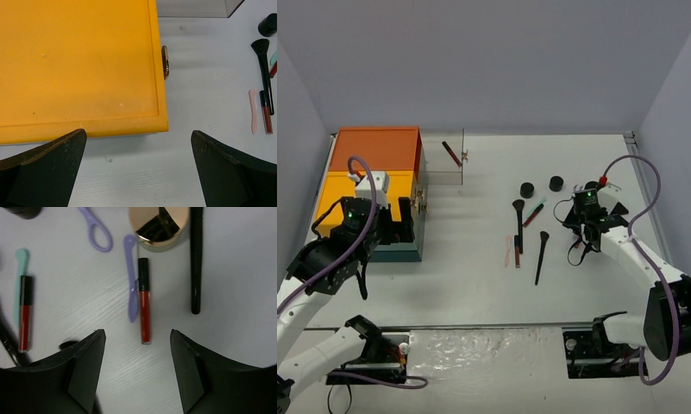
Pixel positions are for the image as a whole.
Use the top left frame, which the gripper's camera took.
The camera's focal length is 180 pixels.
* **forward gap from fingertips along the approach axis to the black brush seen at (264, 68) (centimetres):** 28
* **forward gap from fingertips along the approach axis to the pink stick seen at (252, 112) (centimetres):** 19
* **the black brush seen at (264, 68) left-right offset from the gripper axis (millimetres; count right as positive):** 293
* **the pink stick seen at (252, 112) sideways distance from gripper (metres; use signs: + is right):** 0.26
